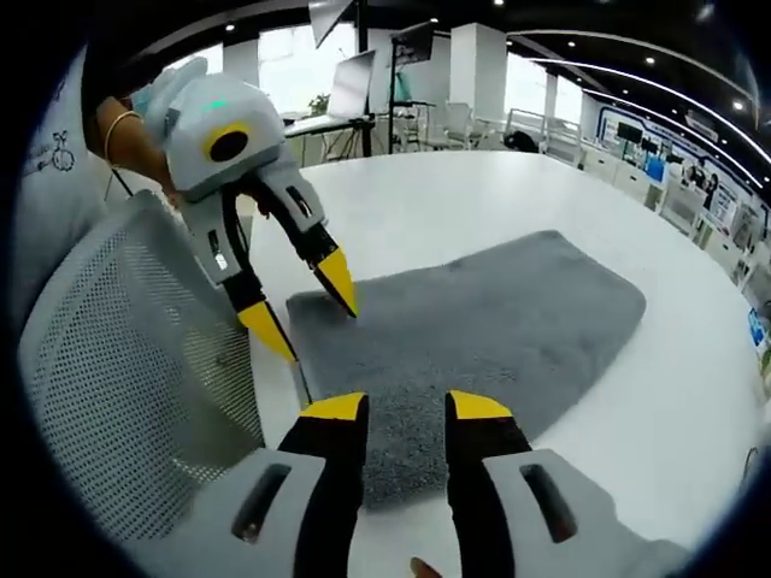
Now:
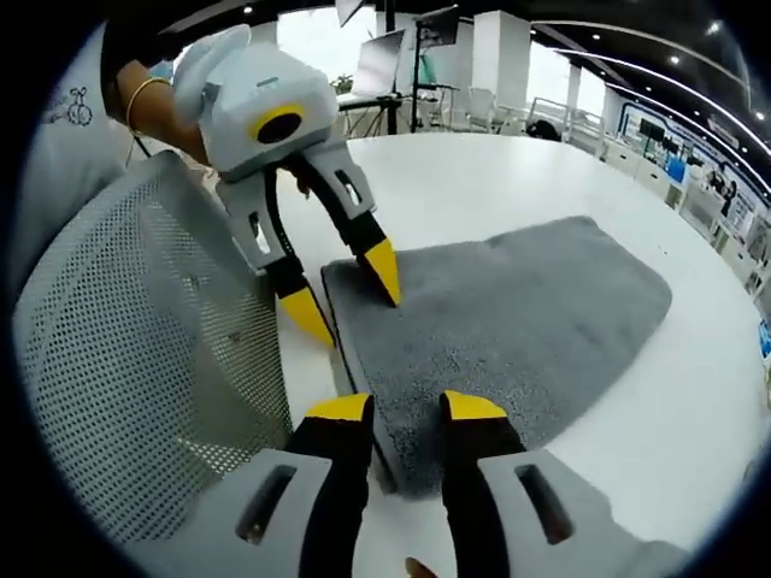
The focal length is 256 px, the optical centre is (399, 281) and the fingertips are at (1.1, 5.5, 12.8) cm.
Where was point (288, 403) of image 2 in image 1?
[261, 425]
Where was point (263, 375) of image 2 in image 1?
[239, 396]
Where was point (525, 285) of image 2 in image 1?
[491, 303]
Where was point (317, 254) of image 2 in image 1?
[283, 286]
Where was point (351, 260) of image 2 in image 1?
[315, 289]
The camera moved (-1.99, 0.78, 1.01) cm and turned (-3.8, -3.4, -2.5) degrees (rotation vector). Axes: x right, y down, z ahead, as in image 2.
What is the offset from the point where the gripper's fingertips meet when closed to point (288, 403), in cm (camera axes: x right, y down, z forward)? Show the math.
Match in image 1: (261, 425)
Lens distortion: too large to triangulate
Depth: about 14.2 cm
Right of the camera: about -7.2 cm
Down from the camera: about 8.0 cm
Offset = (right, down, depth) - fingertips = (-7.2, 8.0, 14.2) - (1.1, 5.5, 12.8) = (-8.3, 2.5, 1.4) cm
Between the fingers? no
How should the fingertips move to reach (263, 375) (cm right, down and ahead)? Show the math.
Match in image 1: (239, 396)
Lens distortion: too large to triangulate
Depth: about 14.8 cm
Right of the camera: about -9.2 cm
Down from the camera: about 6.4 cm
Offset = (right, down, depth) - fingertips = (-9.2, 6.4, 14.8) - (1.1, 5.5, 12.8) = (-10.3, 0.9, 2.0) cm
Between the fingers? no
